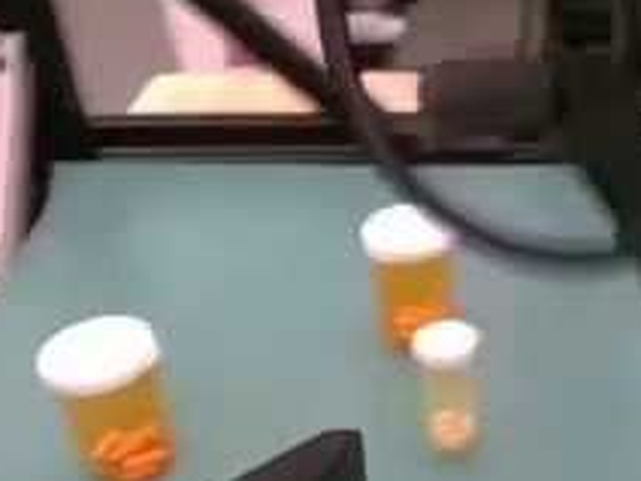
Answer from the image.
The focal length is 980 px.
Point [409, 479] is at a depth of 43.7 cm.
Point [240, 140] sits 71.2 cm from the camera.
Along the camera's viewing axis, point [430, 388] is 43.6 cm out.
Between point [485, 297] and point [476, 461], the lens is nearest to point [476, 461].
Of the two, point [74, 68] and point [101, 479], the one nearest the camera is point [101, 479].
